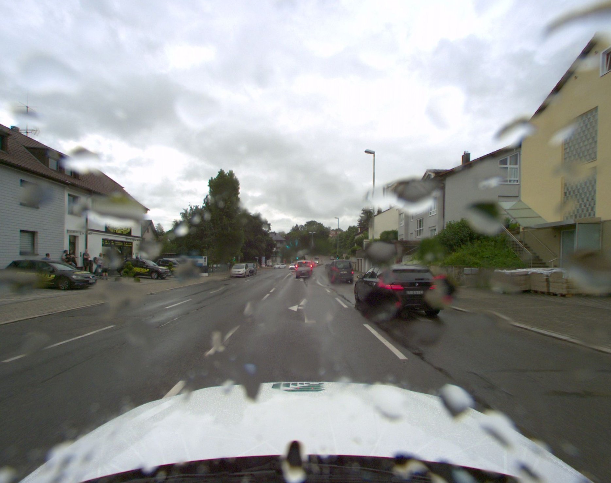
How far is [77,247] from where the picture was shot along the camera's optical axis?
73.1ft

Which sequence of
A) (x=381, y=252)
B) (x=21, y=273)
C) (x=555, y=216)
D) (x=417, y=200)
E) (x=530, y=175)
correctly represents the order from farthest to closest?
1. (x=381, y=252)
2. (x=417, y=200)
3. (x=530, y=175)
4. (x=555, y=216)
5. (x=21, y=273)

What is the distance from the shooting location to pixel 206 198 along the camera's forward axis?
45.2m

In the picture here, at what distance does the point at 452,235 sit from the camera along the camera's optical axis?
21.3 m

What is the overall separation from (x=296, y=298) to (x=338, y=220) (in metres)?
49.6

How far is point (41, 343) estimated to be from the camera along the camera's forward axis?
234 inches

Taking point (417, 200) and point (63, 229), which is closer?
point (63, 229)

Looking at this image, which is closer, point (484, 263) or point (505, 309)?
point (505, 309)

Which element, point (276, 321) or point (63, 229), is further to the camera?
point (63, 229)

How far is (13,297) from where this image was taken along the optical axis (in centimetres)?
1198

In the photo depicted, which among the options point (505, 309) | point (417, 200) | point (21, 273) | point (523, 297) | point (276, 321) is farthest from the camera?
point (417, 200)

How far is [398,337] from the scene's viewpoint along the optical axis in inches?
319

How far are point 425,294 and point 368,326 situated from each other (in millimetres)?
1885

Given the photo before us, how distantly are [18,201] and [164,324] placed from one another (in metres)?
16.5

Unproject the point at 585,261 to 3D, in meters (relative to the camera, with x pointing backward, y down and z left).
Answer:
(-14.94, 0.95, -12.68)

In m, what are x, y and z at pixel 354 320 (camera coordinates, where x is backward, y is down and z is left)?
(-8.29, 2.07, -1.27)

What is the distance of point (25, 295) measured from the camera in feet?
41.8

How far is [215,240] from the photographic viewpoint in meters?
42.1

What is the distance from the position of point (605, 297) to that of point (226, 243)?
1639 inches

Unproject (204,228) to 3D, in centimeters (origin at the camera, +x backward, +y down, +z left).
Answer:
(-3769, -146, 1219)

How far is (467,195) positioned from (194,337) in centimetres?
3079

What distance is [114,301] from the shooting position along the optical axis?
12785 mm

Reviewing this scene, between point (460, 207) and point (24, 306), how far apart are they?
3224 centimetres
